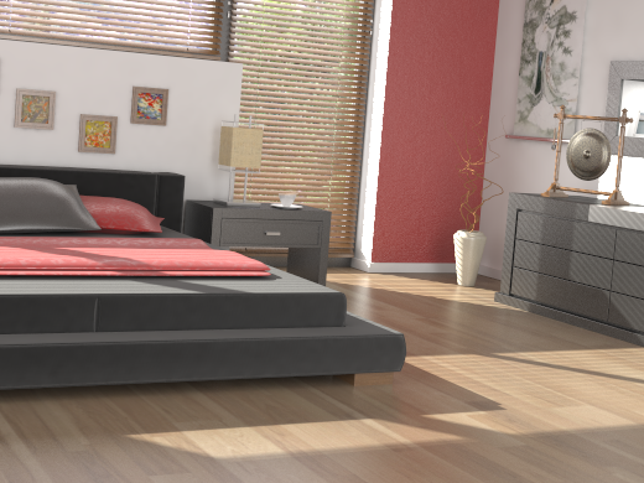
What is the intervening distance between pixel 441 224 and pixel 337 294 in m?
3.16

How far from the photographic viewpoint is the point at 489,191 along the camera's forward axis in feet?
23.2

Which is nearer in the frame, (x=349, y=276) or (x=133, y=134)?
(x=133, y=134)

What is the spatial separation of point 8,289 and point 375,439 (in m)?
1.26

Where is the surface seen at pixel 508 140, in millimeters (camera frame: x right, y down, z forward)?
(1176, -638, 6919)

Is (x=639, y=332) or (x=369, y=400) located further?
(x=639, y=332)

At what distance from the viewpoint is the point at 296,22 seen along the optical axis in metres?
6.63

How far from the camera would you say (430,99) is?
22.5 ft

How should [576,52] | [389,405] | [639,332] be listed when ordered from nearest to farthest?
[389,405]
[639,332]
[576,52]

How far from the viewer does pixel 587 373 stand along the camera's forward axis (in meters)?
4.42

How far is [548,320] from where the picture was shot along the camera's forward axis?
18.4ft

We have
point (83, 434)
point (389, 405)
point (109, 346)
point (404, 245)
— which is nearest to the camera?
point (83, 434)

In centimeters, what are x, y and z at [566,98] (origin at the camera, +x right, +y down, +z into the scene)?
(143, -84, 641)

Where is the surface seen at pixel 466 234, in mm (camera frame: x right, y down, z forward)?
(852, -42, 6495)

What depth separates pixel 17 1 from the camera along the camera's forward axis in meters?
5.85

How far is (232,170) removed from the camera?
235 inches

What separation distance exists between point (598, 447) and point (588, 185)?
3.11 meters

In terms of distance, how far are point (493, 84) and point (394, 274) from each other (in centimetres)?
140

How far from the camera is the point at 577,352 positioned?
4833 millimetres

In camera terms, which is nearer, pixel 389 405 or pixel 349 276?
pixel 389 405

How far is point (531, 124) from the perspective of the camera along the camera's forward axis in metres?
6.69

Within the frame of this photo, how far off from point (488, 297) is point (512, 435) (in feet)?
9.14

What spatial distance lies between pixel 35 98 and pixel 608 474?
3673mm
